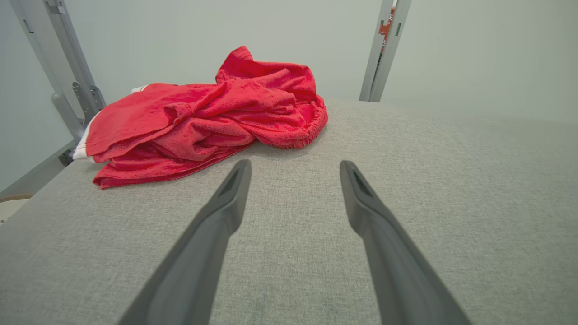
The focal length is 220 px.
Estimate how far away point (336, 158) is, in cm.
27.9
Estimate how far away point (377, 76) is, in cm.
72.5
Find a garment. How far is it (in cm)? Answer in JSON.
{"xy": [177, 127], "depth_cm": 22.1}
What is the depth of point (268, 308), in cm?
15.7
